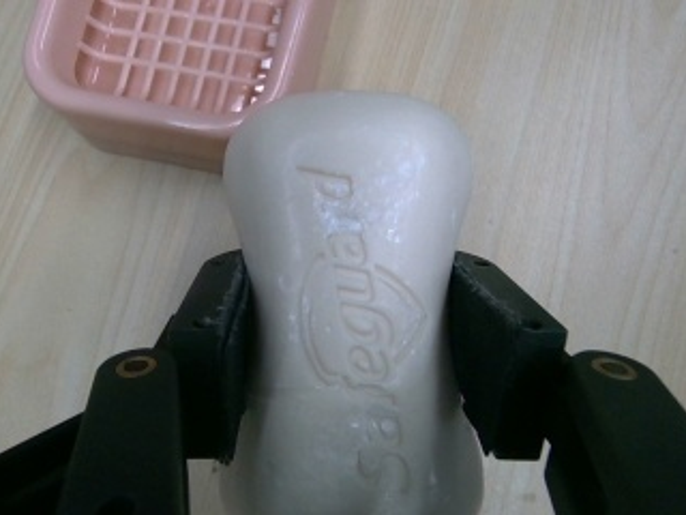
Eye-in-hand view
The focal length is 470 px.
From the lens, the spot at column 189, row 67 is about 15.1 centimeters away.
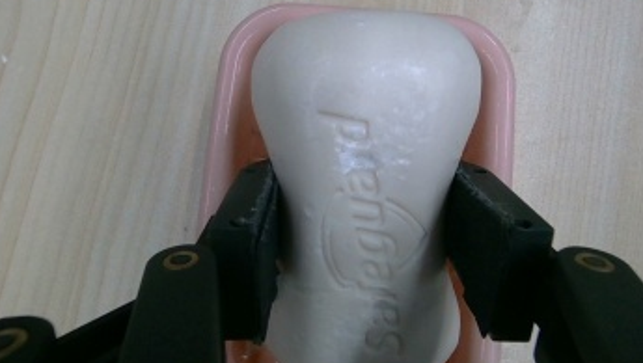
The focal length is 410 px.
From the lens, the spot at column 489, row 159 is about 10.9 centimeters away.
